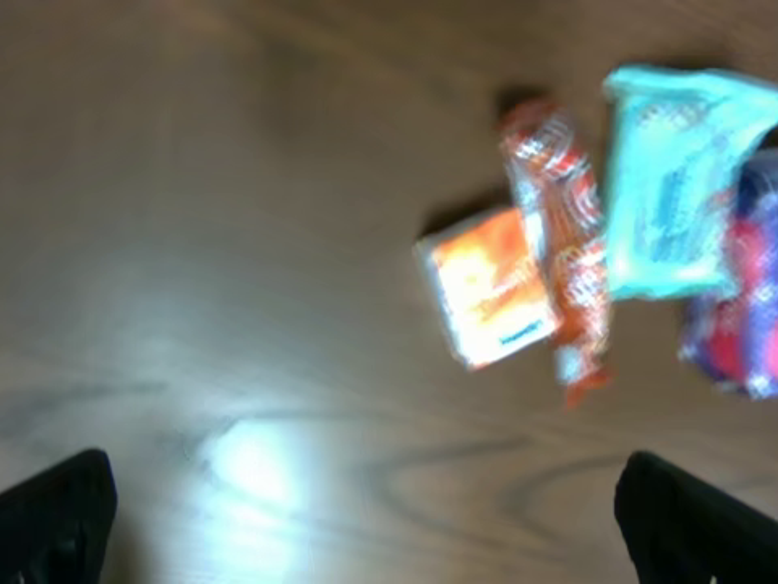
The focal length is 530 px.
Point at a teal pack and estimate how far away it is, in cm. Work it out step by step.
Location: (696, 115)
Opposite edges: (704, 70), (704, 291)
Size in the image = 291 - 70 = 221 px
Real size ≈ 11.3 cm
Distance from the camera = focal length × real size / size in the image = 530 × 11.3 / 221 = 27.1 cm
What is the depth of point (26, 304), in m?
0.260
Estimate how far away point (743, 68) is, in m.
0.299
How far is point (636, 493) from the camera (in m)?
0.088
